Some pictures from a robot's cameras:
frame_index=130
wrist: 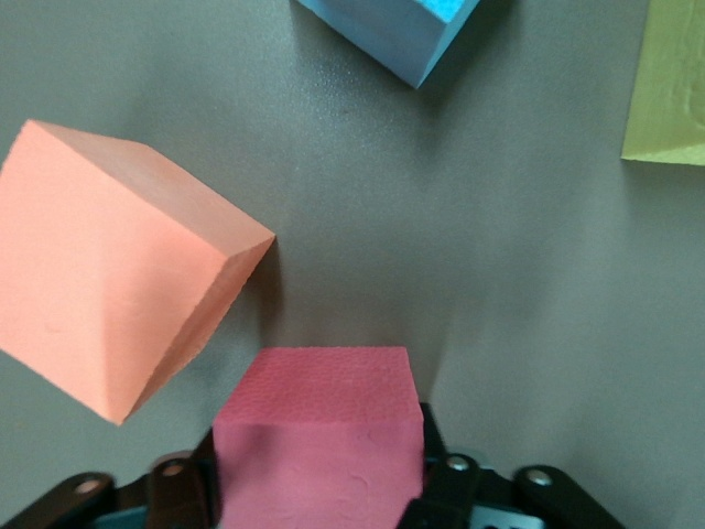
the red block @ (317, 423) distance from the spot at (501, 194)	0.108 m
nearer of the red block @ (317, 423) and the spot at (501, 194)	the red block @ (317, 423)
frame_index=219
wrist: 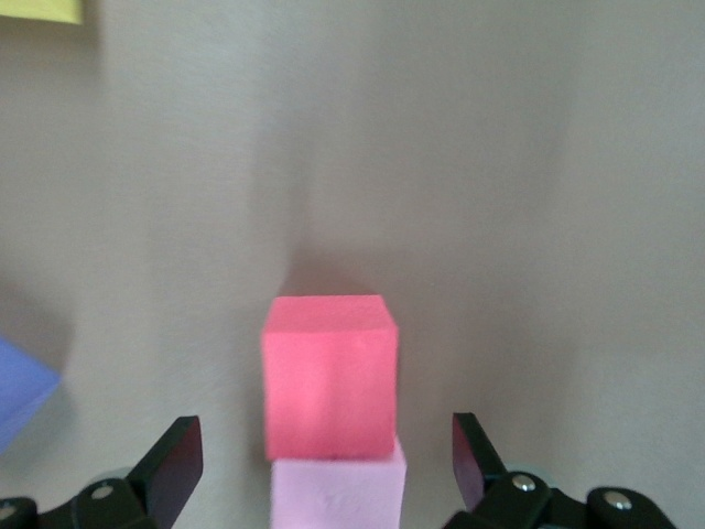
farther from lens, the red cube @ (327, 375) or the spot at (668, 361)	the spot at (668, 361)
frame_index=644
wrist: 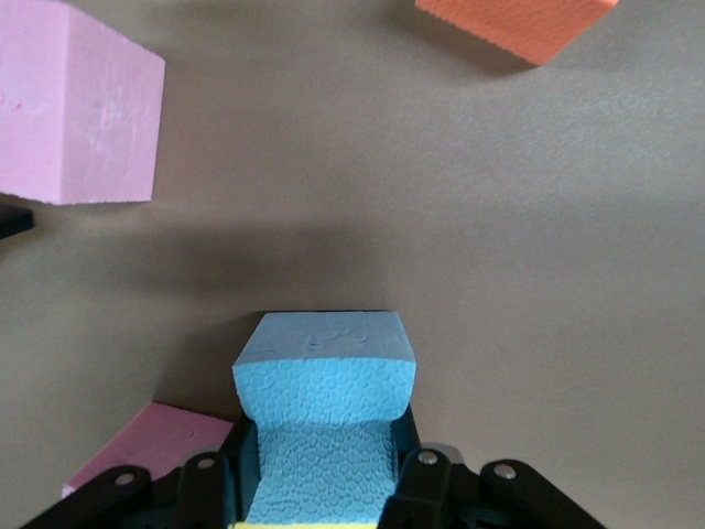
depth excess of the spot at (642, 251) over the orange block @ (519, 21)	0.036 m
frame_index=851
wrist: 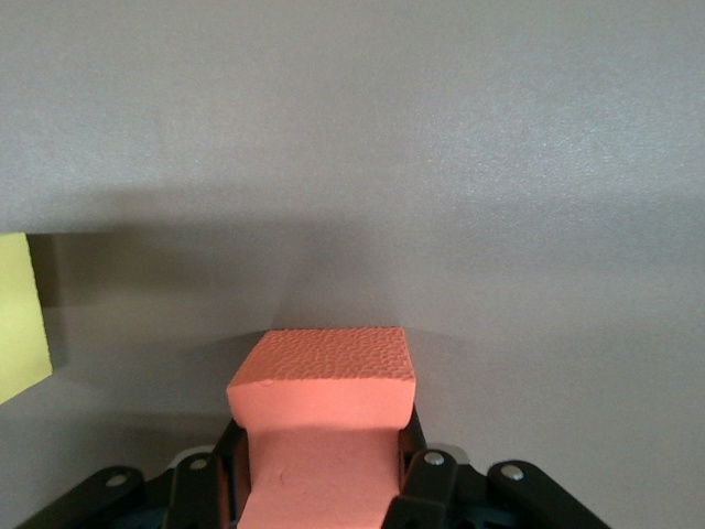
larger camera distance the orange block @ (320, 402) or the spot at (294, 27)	the spot at (294, 27)
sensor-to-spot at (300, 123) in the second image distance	0.224 m
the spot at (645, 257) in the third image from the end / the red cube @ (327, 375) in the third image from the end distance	0.205 m
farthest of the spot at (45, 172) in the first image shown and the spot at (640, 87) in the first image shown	the spot at (640, 87) in the first image shown
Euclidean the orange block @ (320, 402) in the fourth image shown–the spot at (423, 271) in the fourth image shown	0.078 m
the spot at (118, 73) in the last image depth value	0.177 m
